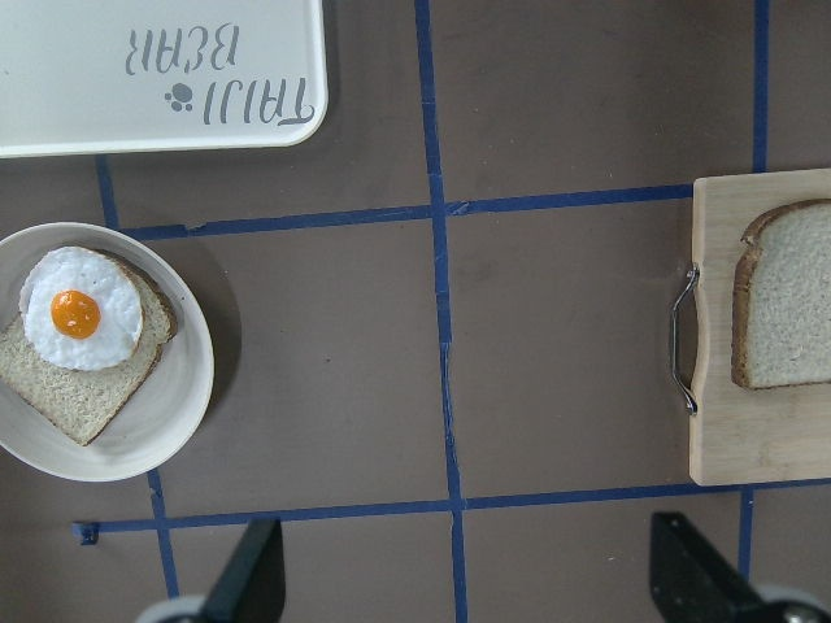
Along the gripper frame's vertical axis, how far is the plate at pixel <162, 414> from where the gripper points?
Down 5.8 centimetres
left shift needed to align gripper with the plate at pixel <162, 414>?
Yes
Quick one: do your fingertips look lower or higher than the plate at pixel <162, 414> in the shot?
Lower
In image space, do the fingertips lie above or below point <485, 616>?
Above
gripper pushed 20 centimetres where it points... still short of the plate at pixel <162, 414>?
Yes
